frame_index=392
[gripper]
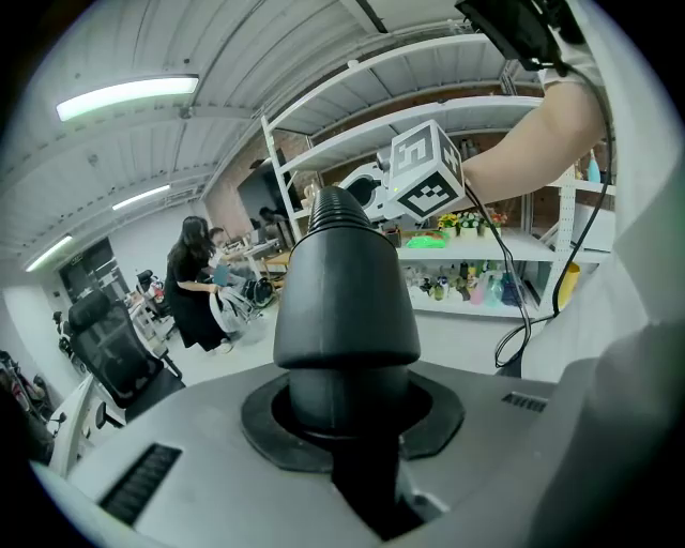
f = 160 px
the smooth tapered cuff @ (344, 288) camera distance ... 0.2 ft
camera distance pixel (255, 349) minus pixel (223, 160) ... -3.3 ft
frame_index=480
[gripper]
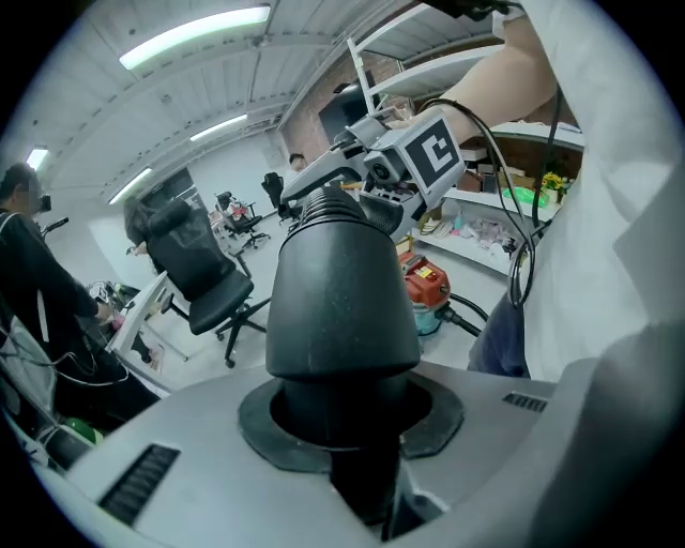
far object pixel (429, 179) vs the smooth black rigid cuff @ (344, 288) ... pixel (429, 179)
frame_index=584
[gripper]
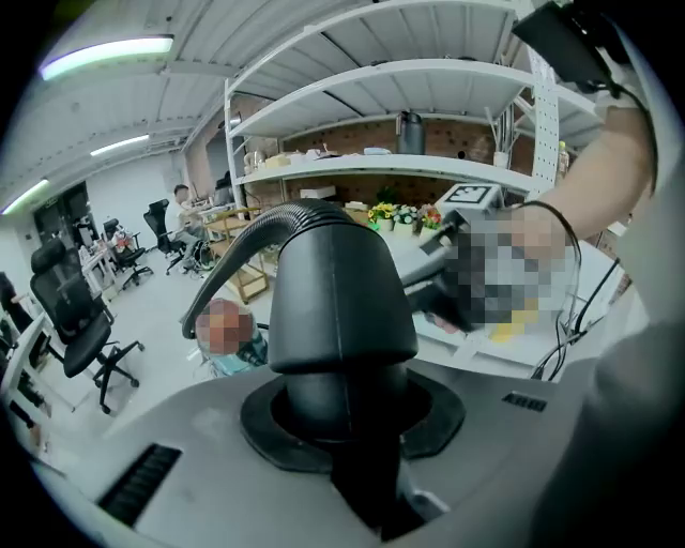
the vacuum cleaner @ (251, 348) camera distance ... 2.2 ft
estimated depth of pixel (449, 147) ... 2.7 ft
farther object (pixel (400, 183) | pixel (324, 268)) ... pixel (400, 183)
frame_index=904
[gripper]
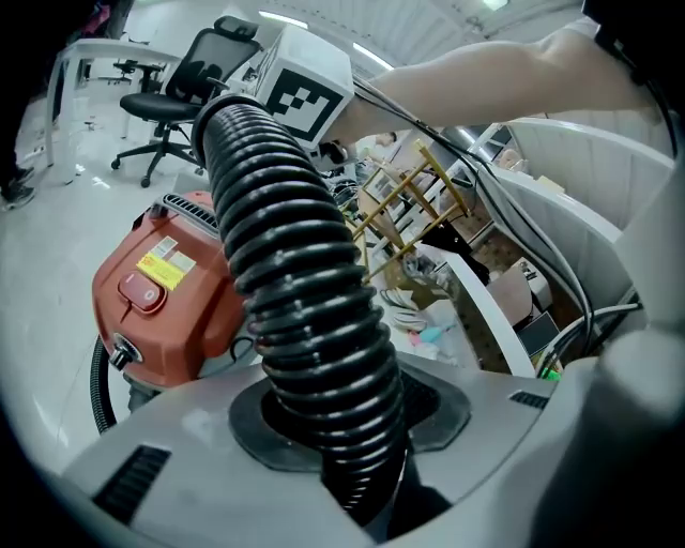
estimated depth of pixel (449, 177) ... 2.5 ft
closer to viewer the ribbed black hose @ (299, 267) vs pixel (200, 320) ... the ribbed black hose @ (299, 267)
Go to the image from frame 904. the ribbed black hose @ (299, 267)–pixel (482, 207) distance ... 5.8 ft
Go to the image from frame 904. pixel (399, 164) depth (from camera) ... 10.5 ft
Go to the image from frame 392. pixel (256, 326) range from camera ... 5.5 ft
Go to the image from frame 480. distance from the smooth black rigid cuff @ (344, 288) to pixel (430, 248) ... 5.3 ft
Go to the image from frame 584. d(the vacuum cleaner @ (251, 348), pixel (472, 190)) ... 3.0 ft
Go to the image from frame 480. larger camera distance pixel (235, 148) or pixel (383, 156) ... pixel (235, 148)
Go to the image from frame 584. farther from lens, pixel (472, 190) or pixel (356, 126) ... pixel (356, 126)
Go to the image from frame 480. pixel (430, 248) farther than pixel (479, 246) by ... 1.4 ft
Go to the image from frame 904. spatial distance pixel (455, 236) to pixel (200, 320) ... 3.2 ft
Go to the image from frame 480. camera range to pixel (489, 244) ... 3.1 ft
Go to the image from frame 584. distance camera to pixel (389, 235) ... 3.1 ft
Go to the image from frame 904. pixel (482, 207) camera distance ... 3.8 ft
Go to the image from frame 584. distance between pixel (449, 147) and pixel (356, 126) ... 2.5 ft
